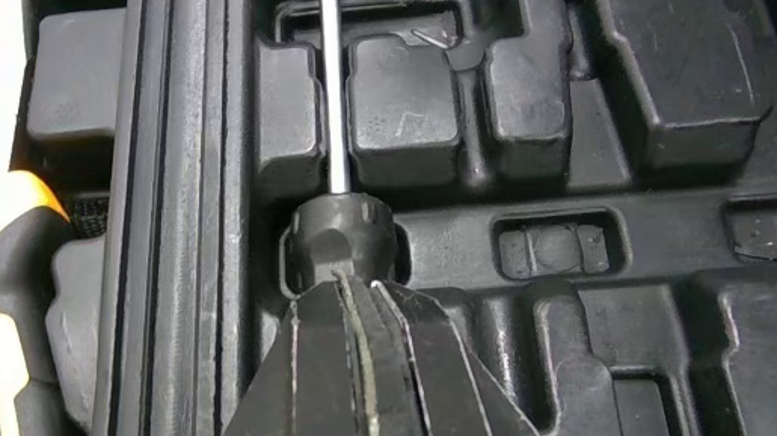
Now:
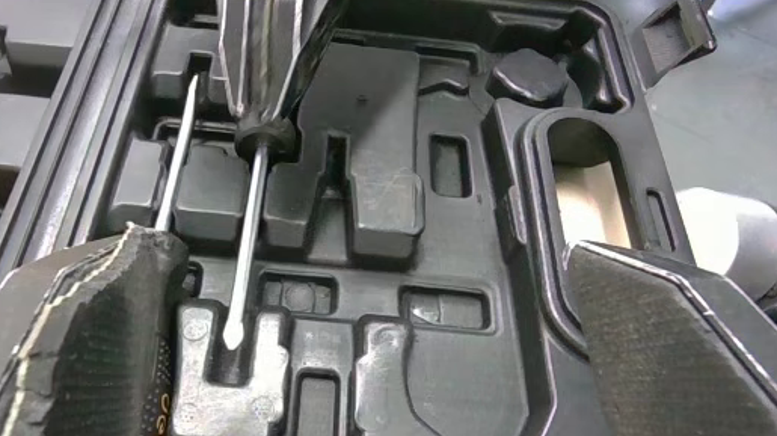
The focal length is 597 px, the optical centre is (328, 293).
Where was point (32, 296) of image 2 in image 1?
moved
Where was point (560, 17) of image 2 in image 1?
out of view
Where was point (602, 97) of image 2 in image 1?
out of view
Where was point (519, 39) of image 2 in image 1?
out of view
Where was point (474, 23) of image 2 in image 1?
out of view
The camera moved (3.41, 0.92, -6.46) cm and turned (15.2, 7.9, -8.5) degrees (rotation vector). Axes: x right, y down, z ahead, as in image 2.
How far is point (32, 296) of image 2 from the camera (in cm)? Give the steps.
In image 1: it moved, so can't triangulate
Depth ~ 6.7 cm
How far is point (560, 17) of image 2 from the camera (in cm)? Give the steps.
In image 1: out of view, so can't triangulate
Depth ~ 25.0 cm
